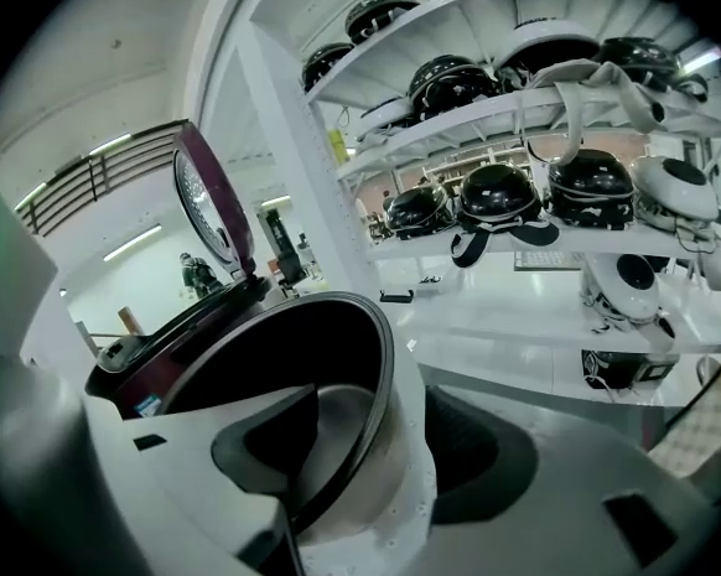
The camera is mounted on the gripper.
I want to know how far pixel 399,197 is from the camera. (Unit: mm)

Approximately 958 mm.

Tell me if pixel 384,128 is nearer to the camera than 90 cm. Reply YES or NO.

YES.

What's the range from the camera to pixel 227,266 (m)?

Approximately 0.371 m.

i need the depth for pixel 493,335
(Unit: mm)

Approximately 688 mm.

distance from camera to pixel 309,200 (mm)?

Approximately 852 mm.

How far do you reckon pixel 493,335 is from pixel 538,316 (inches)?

Approximately 9.4 in.

